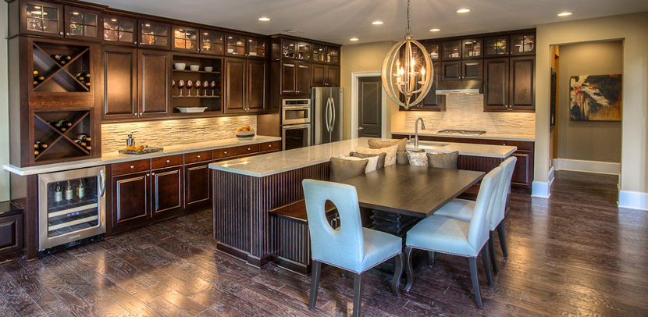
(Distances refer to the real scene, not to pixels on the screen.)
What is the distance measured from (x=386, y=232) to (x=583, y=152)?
22.0 ft

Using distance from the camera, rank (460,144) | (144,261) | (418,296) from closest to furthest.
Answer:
(418,296) < (144,261) < (460,144)

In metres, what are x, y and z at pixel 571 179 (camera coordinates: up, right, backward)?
(-0.37, 4.47, -7.79)

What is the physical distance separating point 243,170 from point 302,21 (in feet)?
9.41

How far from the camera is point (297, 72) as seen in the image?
721 cm

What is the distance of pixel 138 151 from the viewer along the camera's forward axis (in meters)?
5.07

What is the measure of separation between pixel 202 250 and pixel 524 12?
4770mm

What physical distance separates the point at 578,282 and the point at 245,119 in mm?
5334

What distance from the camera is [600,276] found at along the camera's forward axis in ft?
11.7

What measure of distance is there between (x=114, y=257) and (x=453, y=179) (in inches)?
127

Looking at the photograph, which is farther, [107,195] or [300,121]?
[300,121]

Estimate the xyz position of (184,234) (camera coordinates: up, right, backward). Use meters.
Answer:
(-0.83, -1.53, -4.73)

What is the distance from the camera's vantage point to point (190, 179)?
552 centimetres

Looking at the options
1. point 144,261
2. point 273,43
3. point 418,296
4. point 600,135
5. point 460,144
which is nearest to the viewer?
point 418,296

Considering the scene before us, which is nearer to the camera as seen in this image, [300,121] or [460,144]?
[460,144]

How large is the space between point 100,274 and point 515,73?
6.38 metres

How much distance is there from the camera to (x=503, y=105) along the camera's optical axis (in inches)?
281

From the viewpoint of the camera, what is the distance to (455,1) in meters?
4.78

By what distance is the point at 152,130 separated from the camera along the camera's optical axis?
5824 mm

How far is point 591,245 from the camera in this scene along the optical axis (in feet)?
14.1

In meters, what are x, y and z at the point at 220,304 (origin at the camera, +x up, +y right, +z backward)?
(-1.05, -0.74, -3.11)

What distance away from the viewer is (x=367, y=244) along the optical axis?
113 inches

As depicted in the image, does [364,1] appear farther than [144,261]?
Yes
